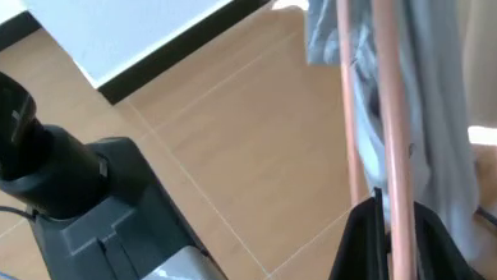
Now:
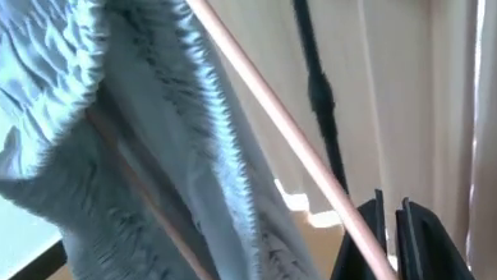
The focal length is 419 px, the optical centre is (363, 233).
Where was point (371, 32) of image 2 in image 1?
out of view
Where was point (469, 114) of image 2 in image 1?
out of view
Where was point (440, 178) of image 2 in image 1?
out of view
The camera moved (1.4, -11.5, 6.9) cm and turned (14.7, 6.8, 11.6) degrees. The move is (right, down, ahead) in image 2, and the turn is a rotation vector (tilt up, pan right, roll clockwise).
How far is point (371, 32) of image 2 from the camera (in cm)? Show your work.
Match in image 1: out of view, so can't triangulate
Depth by eye ≈ 75.9 cm
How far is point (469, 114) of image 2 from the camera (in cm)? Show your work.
Match in image 1: out of view, so can't triangulate
Depth by eye ≈ 74.8 cm
